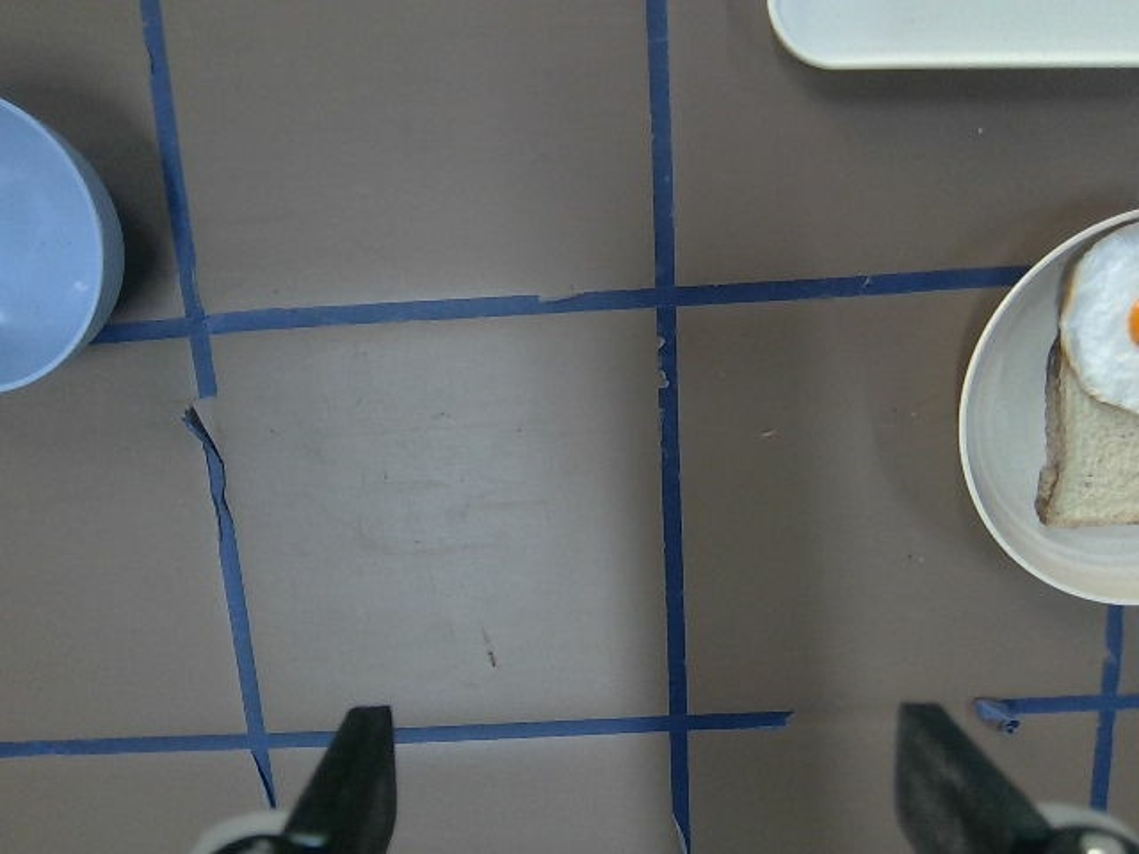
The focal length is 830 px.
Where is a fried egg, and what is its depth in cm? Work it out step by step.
Pixel: (1100, 303)
Edges: (1099, 241), (1099, 399)
Size in pixels = 399 - 241 = 158 px
Actual size: about 7.5 cm
Depth = focal length * actual size / size in pixels = 830 * 7.5 / 158 = 39.4 cm
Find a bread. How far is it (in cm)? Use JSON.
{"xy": [1090, 475], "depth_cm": 41.4}
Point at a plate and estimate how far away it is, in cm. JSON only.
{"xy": [1086, 561], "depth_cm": 43.4}
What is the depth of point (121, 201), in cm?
41.3
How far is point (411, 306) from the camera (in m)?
0.422
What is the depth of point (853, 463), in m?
0.435
